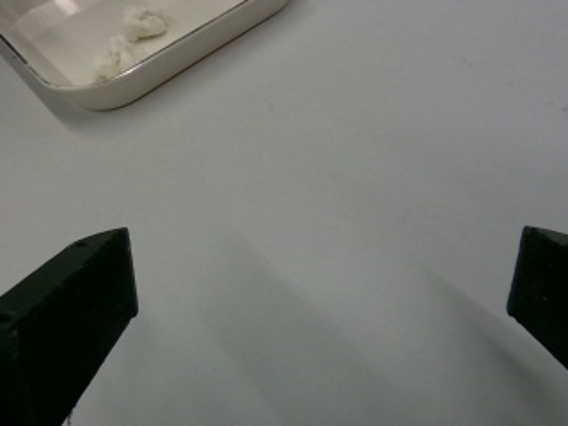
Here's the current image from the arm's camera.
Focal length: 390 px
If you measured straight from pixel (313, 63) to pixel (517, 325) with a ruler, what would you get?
roughly 138mm
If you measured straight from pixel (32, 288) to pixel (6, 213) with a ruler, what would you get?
roughly 114mm
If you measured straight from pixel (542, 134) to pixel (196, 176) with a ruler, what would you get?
roughly 131mm
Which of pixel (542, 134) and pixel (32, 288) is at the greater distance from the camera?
pixel (542, 134)
